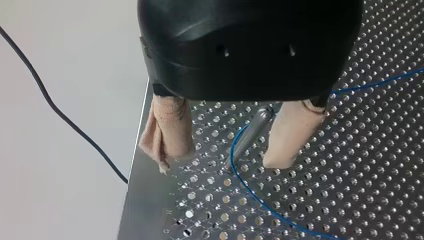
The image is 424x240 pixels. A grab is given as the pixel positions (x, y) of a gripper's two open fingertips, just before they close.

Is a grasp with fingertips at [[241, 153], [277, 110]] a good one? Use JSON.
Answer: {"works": true}

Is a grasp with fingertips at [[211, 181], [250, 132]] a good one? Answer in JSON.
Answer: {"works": false, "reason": "finger_hits_object"}

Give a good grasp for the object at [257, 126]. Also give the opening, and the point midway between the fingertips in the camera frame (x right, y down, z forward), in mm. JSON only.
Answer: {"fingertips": [[228, 110], [284, 146]], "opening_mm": 55, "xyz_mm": [34, -1, 253]}

